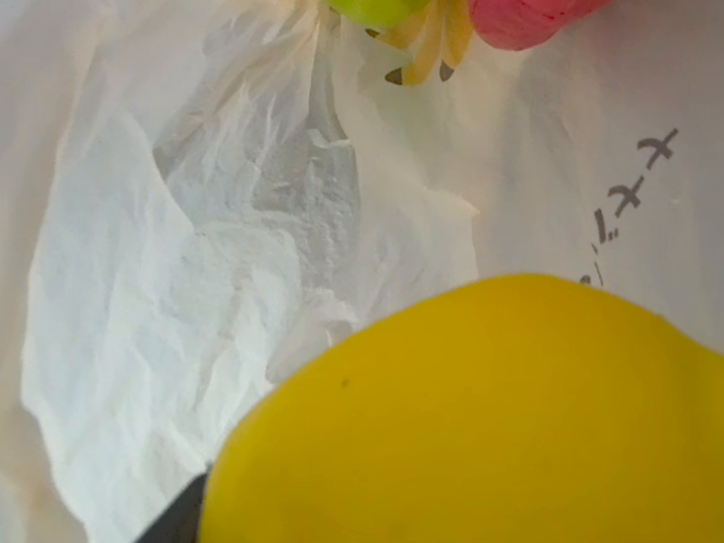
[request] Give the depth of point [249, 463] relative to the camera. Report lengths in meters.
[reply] 0.079
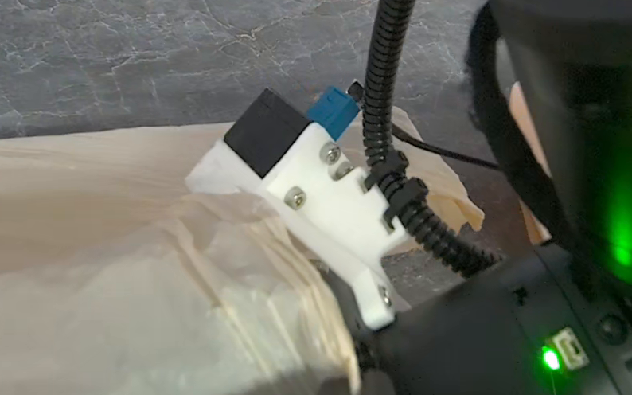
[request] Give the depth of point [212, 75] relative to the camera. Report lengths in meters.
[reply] 0.374
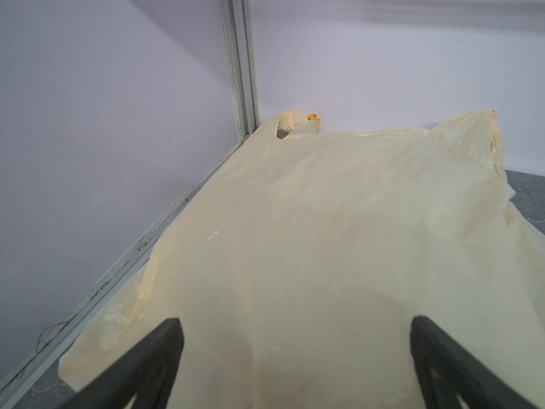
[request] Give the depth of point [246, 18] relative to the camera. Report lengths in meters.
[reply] 0.384
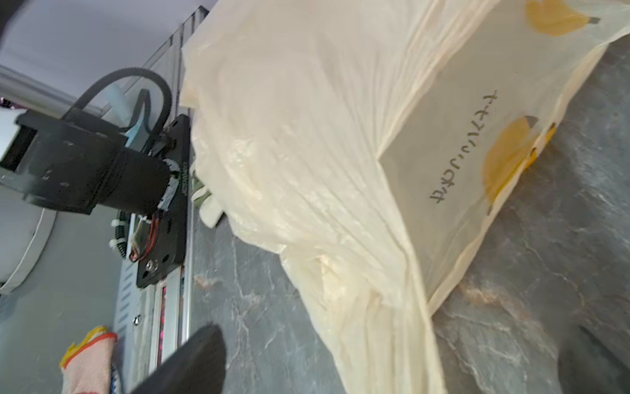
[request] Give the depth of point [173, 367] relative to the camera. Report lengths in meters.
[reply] 0.089
